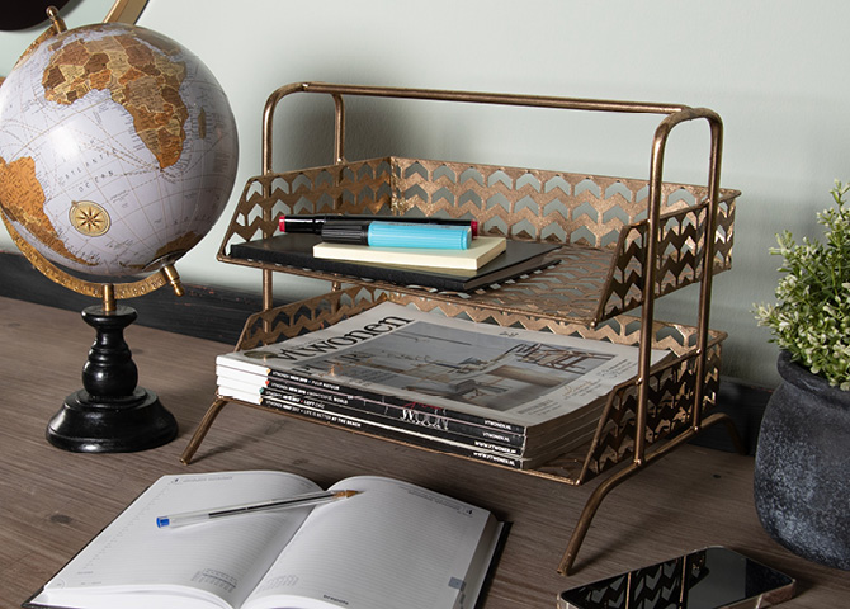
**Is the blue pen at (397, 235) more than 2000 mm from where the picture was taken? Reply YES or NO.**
NO

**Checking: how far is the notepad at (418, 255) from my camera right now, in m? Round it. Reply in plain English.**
The depth of the notepad at (418, 255) is 0.98 m.

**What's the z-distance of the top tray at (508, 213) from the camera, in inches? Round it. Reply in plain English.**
The z-distance from the camera to the top tray at (508, 213) is 47 in.

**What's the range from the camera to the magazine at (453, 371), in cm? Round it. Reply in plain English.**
The camera is separated from the magazine at (453, 371) by 106 cm.

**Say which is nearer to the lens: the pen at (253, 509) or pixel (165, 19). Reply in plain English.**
Comparing the pen at (253, 509) and pixel (165, 19), the smaller distance from the camera belongs to the pen at (253, 509).

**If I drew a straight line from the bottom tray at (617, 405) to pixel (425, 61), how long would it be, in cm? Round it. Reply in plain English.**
The Euclidean distance from the bottom tray at (617, 405) to pixel (425, 61) measures 43 cm.

